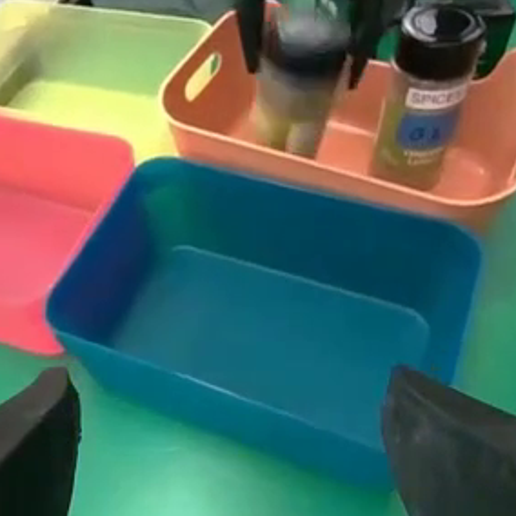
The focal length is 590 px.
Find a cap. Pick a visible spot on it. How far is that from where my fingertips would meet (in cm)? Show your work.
Where the fingertips would meet: at (228, 398), depth ~ 11.0 cm
Cap: at (442, 29), depth ~ 31.1 cm
Ahead = object depth - fingertip depth = 31.1 - 11.0 = 20.1 cm
Right of the fingertips ~ 13.3 cm
Down from the fingertips ~ -16.0 cm
Straight-line distance = sqrt(ahead**2 + right**2 + down**2) = sqrt(20.1**2 + 13.3**2 + (-16.0)**2) = 28.9 cm
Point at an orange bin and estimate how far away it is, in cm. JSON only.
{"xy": [208, 91], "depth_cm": 39.9}
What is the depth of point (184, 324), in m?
0.351
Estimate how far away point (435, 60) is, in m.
0.313
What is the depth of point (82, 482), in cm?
30.6
